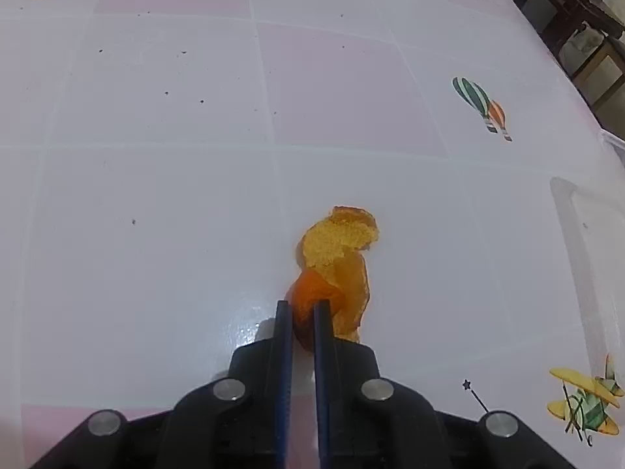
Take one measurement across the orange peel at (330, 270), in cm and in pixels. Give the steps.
Actual size ≈ 2.4 cm
Endpoints: (300, 266), (367, 276)
Size in pixels = √((367 − 300)² + (276 − 266)²) = 68 px
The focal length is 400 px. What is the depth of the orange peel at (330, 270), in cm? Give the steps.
Depth = focal length × actual size / size in pixels = 400 × 2.4 / 68 = 14.1 cm
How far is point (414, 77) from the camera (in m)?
0.23
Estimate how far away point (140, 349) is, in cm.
11.3
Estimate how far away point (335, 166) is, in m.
0.17
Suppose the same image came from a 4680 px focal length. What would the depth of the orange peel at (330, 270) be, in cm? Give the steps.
Depth = focal length × actual size / size in pixels = 4680 × 2.4 / 68 = 165.2 cm
